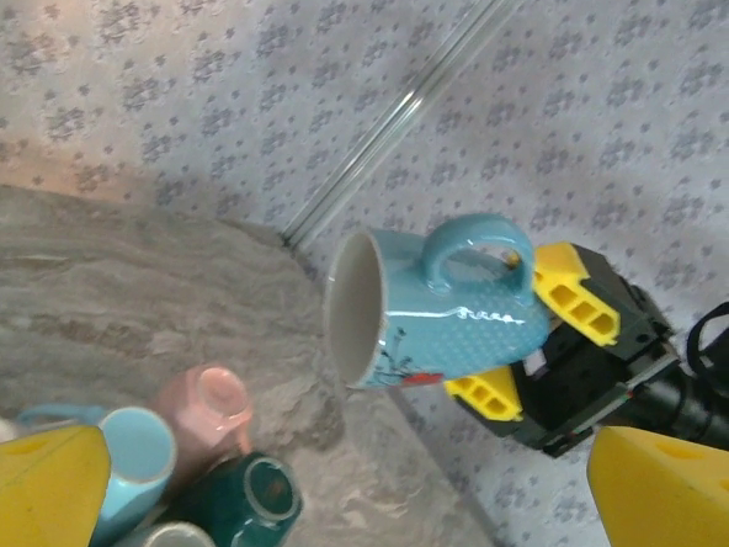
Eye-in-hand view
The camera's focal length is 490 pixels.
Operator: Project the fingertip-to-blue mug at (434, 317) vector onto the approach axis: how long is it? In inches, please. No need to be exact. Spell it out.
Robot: five inches
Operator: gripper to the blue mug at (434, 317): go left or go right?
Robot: right
